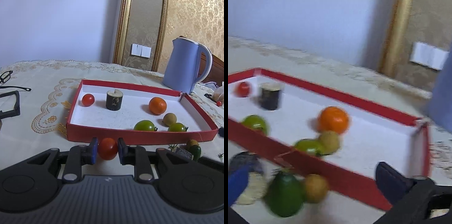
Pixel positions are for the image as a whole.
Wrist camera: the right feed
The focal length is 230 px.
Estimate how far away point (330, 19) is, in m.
1.020
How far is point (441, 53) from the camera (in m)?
0.857
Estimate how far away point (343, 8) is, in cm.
98.9
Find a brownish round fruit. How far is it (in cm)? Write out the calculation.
Location: (315, 188)
Edge pixels: (313, 173), (320, 202)
Span in the image = √((320 − 313)² + (202 − 173)²) = 30 px
Physical span ≈ 2.6 cm
Depth = focal length × physical span ÷ span in the image = 230 × 2.6 ÷ 30 = 19.9 cm
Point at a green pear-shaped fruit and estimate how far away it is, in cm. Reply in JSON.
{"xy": [284, 195], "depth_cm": 16.8}
